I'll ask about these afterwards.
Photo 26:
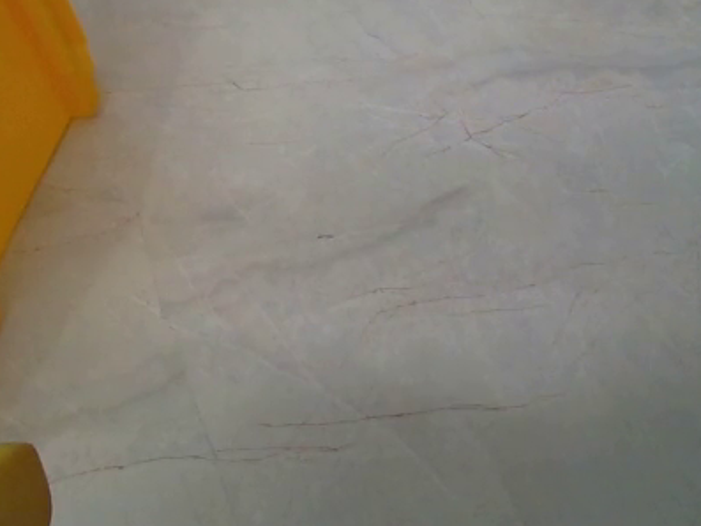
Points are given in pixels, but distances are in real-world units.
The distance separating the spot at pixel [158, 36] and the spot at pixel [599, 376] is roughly 8.2 inches.
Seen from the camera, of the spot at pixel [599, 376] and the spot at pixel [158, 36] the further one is the spot at pixel [158, 36].
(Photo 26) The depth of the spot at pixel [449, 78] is 9.4 inches.
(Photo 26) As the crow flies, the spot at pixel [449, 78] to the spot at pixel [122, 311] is 5.2 inches.
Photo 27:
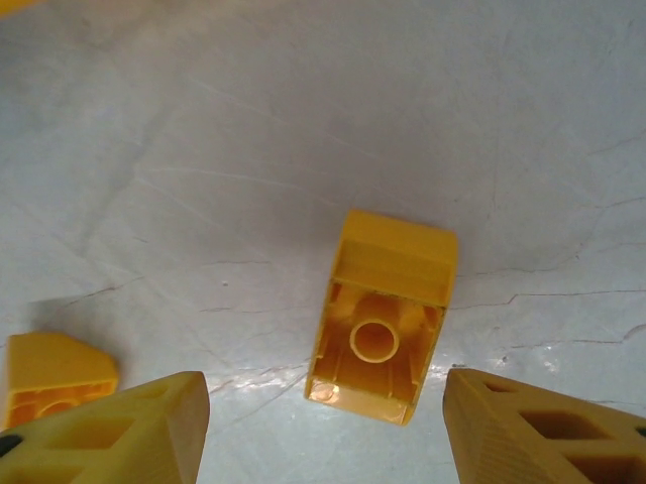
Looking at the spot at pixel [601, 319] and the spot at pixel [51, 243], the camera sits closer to the spot at pixel [601, 319].
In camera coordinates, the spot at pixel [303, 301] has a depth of 5.3 inches.
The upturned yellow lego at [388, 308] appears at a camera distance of 4.4 inches.
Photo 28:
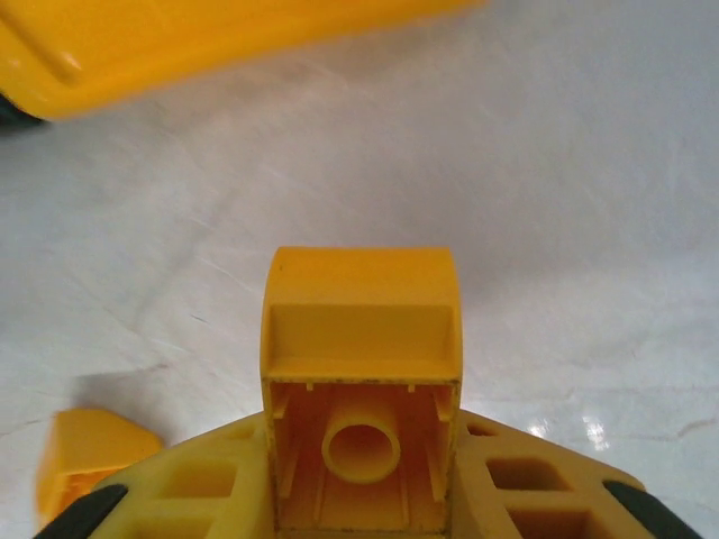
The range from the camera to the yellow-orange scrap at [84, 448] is 5.7 inches.
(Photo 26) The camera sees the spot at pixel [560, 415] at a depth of 6.5 inches.
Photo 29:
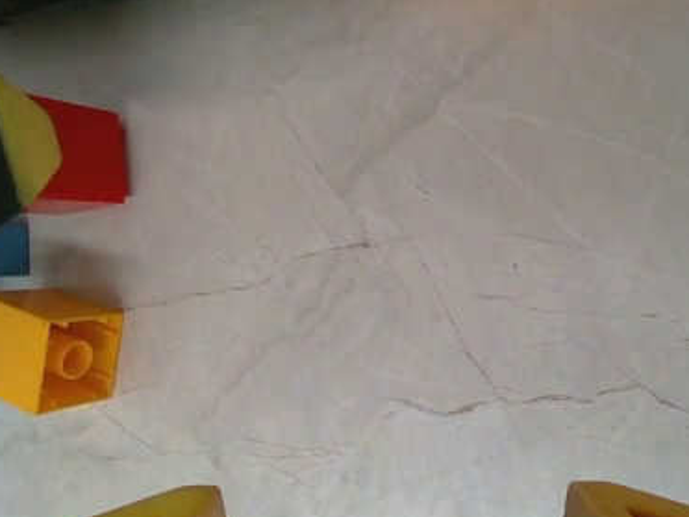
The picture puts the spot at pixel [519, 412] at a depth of 7.5 inches.
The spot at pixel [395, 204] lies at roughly 8.1 inches from the camera.
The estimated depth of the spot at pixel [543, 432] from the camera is 7.3 inches.
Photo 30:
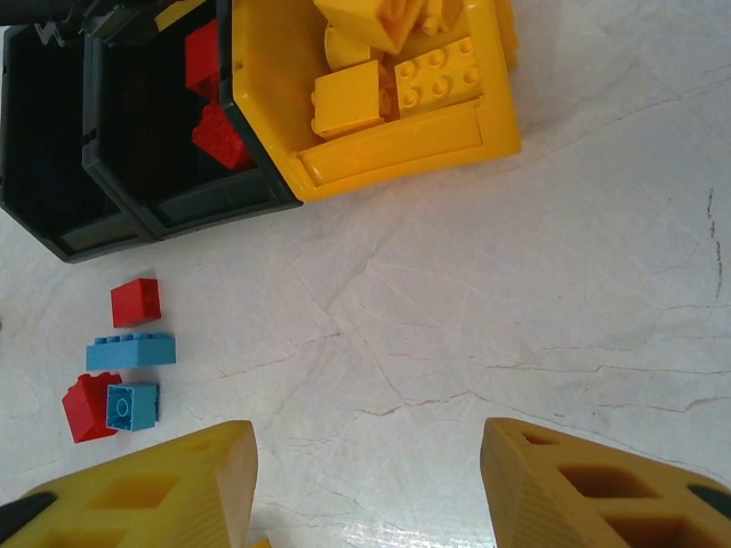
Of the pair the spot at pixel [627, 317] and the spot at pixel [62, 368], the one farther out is the spot at pixel [62, 368].
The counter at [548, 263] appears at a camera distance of 8.4 inches.
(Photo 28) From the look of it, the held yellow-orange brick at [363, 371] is 2.6 inches from the camera.
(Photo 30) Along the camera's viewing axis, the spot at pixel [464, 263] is 9.2 inches out.
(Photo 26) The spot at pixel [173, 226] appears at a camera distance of 8.4 inches.
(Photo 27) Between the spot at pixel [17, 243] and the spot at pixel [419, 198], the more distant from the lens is the spot at pixel [17, 243].
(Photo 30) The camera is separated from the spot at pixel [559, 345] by 8.2 inches.
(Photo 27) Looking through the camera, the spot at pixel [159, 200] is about 5.3 inches away.
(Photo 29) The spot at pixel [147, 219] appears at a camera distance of 10.0 inches.
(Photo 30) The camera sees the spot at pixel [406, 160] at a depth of 8.5 inches.
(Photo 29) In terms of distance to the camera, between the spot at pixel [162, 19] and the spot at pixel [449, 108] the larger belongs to the spot at pixel [162, 19].
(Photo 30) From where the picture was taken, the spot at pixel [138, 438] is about 13.8 inches away.
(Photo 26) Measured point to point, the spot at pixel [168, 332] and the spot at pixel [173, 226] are 1.5 inches apart.
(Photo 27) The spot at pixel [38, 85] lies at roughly 5.2 inches from the camera.
